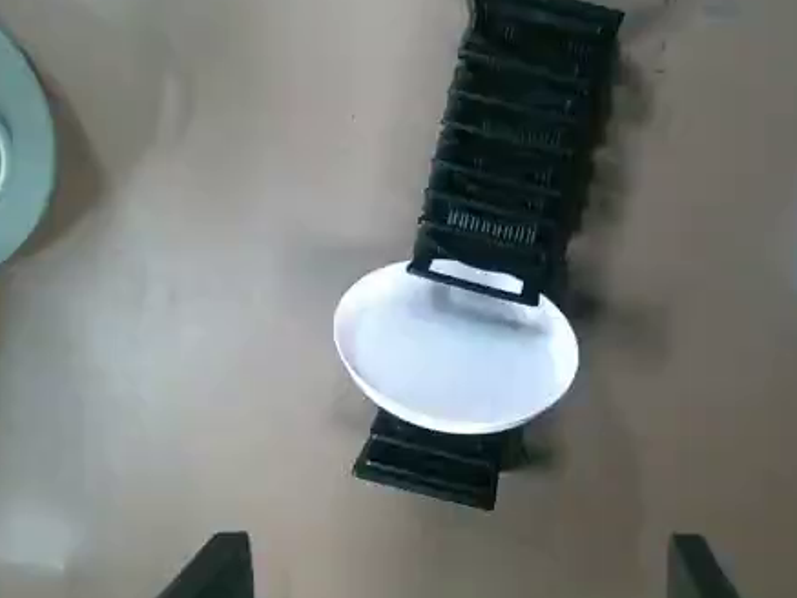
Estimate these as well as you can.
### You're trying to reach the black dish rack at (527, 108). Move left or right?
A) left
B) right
B

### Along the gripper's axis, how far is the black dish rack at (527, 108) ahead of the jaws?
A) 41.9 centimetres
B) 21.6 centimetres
A

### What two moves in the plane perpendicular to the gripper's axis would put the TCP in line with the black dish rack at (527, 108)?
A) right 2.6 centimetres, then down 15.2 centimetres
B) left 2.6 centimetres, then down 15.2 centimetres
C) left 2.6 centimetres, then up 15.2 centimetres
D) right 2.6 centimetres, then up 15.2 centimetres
D

